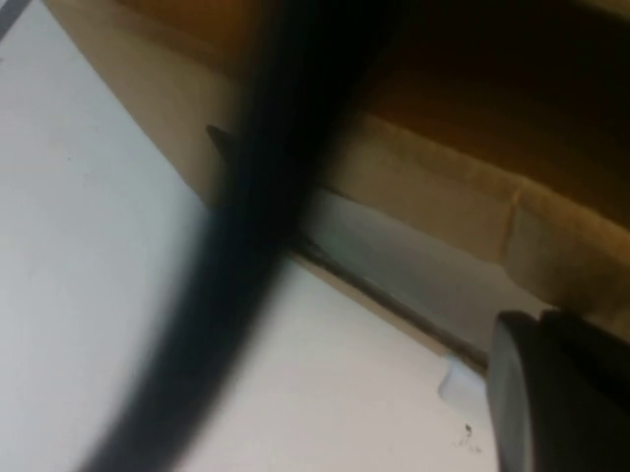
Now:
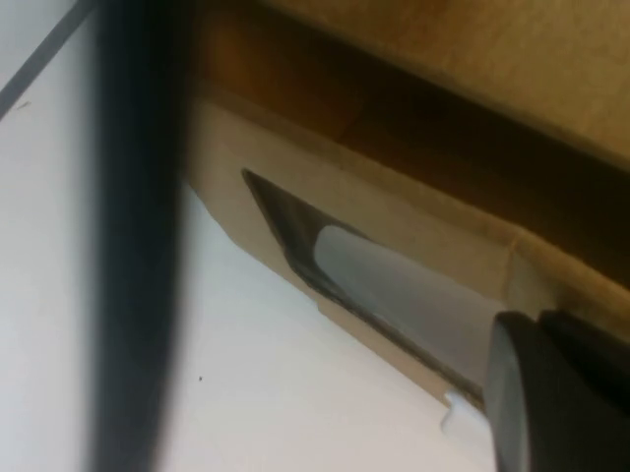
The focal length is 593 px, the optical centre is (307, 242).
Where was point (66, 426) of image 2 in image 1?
[63, 386]
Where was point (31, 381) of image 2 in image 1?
[23, 342]
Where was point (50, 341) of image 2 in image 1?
[41, 302]
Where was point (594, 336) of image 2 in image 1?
on the gripper
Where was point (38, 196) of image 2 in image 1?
[20, 153]
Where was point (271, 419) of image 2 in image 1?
[274, 372]
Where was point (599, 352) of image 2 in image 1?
on the gripper
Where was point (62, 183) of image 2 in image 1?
[44, 139]
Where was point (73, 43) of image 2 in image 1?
out of view
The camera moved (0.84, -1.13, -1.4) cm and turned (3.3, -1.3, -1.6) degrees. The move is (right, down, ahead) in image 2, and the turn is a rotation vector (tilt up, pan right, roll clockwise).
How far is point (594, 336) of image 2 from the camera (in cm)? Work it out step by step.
In image 1: it moves with the camera, so can't triangulate
Depth by eye ≈ 9.7 cm
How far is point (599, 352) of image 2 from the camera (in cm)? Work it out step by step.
In image 1: it moves with the camera, so can't triangulate
Depth by eye ≈ 9.2 cm
